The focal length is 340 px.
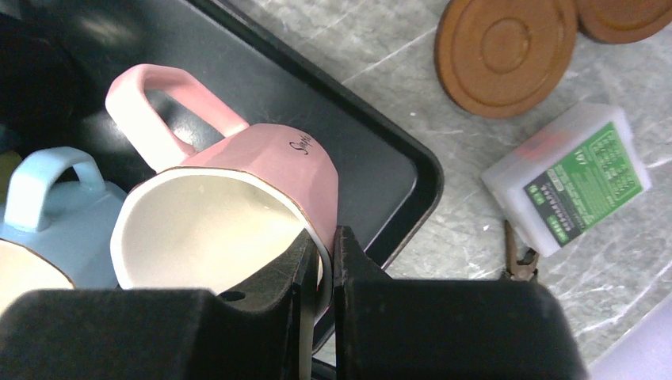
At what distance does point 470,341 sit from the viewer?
0.099ft

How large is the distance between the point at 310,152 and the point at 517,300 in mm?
128

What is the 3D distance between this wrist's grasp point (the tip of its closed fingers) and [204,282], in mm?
65

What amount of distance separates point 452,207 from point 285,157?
0.719 feet

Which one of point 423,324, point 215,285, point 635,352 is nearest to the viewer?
point 423,324

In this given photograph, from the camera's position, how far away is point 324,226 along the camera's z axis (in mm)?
121

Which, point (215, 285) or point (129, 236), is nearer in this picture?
point (129, 236)

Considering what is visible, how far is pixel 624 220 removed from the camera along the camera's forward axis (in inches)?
13.61

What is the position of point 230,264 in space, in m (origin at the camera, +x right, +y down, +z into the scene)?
(-0.057, 0.039, 0.173)

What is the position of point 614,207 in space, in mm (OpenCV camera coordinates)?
(227, 16, 284)

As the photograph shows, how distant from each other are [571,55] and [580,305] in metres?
0.277

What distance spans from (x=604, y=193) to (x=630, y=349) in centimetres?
28.2

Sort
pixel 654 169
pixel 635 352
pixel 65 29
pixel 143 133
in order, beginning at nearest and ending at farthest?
pixel 143 133, pixel 65 29, pixel 654 169, pixel 635 352

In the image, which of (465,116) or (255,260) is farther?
(465,116)

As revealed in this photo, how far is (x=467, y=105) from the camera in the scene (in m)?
0.269

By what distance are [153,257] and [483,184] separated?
26.7 cm

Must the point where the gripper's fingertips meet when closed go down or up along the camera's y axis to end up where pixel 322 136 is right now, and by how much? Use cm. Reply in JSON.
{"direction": "up", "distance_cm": 6.0}

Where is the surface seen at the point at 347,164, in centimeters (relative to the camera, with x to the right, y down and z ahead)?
(0.4, -2.0, 28.4)

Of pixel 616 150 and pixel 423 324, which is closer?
pixel 423 324

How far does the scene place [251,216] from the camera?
18.8 cm

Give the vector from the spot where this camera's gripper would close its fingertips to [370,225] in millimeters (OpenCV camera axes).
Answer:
(31, 14, 158)

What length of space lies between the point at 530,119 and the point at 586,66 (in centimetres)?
6.0

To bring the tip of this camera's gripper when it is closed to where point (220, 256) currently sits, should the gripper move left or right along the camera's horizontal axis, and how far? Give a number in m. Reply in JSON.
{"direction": "left", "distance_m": 0.055}

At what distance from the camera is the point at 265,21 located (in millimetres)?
240

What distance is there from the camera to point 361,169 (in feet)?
0.942

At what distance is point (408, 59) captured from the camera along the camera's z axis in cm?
26.2

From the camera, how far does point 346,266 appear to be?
93 millimetres
